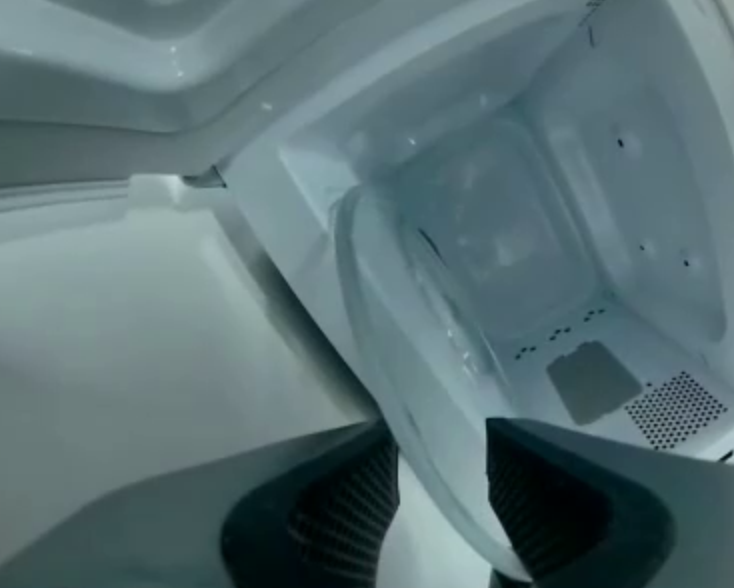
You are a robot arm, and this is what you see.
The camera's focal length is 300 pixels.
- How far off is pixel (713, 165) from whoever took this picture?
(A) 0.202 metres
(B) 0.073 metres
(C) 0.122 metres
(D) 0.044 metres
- B
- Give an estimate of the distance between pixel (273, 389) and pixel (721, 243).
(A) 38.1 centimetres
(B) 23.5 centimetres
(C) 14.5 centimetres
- B
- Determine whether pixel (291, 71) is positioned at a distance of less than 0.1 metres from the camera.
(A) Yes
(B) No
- A
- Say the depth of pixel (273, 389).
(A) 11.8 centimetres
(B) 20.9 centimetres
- A
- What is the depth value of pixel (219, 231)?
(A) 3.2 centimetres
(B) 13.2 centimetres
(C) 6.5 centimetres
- B
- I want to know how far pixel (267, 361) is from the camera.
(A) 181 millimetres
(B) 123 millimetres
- B
